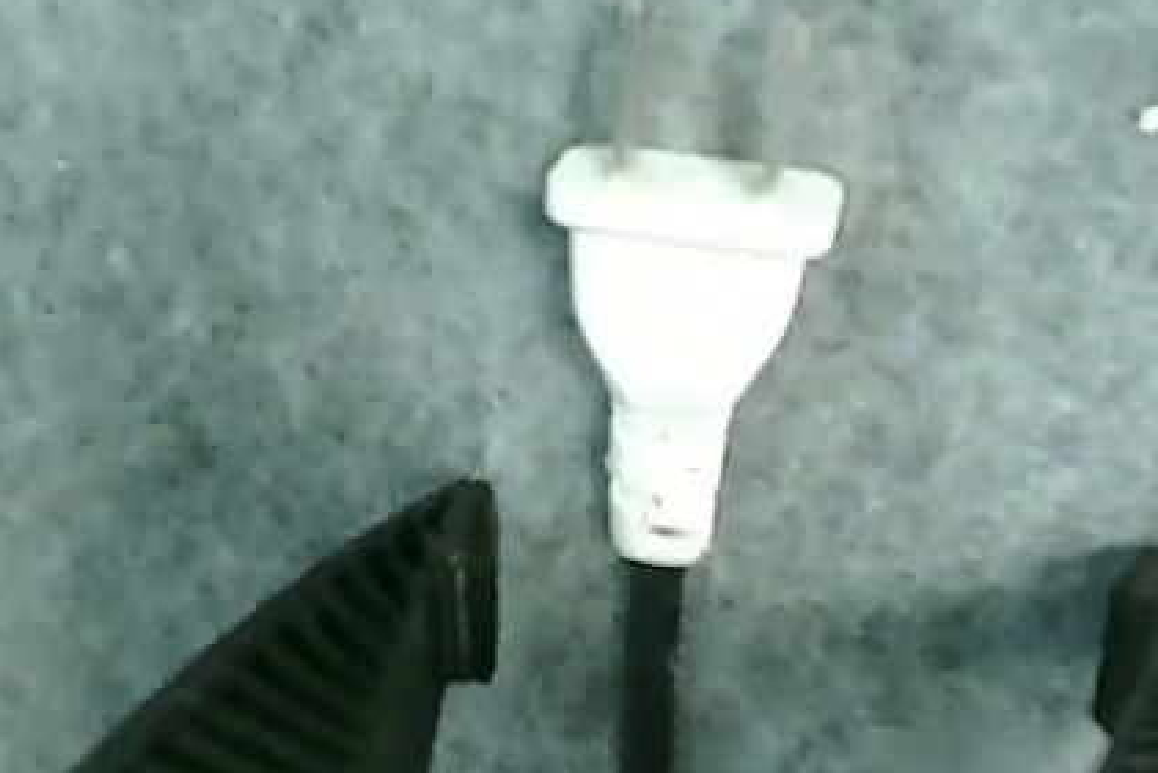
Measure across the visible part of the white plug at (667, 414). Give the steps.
Real size ≈ 4.1 cm
Edges: (650, 562), (699, 155)
Size in pixels = √((699 − 650)² + (562 − 155)²) = 410 px
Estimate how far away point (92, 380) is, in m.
0.14
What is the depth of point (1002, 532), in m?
0.12
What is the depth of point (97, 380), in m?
0.14
